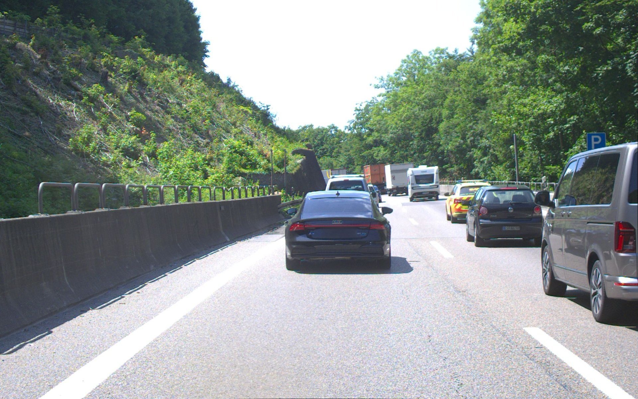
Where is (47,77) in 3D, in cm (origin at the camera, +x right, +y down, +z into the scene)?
(-1442, -625, 6096)

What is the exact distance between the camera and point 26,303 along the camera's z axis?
1216 centimetres

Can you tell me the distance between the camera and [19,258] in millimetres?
12125

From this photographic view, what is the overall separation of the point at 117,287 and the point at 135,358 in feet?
20.5

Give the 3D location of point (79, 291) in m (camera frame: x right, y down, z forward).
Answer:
(-2.99, 1.20, 14.34)

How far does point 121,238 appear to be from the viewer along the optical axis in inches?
700

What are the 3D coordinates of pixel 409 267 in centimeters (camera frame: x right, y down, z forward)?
(175, 135, 2138)

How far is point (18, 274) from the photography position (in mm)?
12034

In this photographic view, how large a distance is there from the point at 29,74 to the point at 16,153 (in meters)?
15.6

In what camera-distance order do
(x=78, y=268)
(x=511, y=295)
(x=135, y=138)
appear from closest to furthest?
(x=78, y=268) → (x=511, y=295) → (x=135, y=138)

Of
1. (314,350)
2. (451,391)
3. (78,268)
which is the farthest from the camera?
(78,268)

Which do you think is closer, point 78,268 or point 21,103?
point 78,268

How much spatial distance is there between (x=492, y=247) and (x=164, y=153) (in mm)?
35826

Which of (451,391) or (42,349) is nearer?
(451,391)

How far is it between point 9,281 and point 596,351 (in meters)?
5.89

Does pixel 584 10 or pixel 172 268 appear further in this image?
pixel 584 10

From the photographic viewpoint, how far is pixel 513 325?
12423 mm

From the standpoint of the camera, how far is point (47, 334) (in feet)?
38.0

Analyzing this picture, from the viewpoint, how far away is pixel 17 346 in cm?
1073

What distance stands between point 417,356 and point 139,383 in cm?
267

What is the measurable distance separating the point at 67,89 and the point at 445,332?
51.4m

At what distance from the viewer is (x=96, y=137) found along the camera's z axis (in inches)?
2050

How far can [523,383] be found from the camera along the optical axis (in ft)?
28.9
